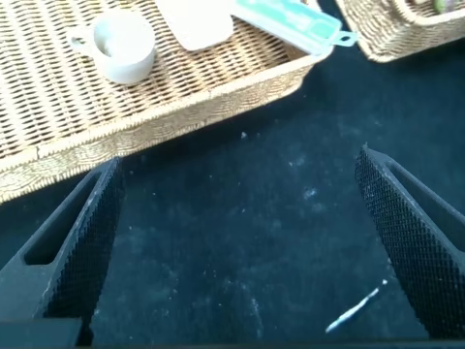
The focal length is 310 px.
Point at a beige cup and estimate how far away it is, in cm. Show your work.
Location: (114, 40)
Opposite edges: (93, 60), (153, 32)
Apparent span = sqrt((153 - 93)**2 + (60 - 32)**2) = 66 px
True span ~ 5.6 cm
Distance from the camera = focal length * true span / apparent span = 310 * 5.6 / 66 = 26.3 cm
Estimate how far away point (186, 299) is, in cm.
26.6
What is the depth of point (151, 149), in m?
0.296
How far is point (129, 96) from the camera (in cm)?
29.4
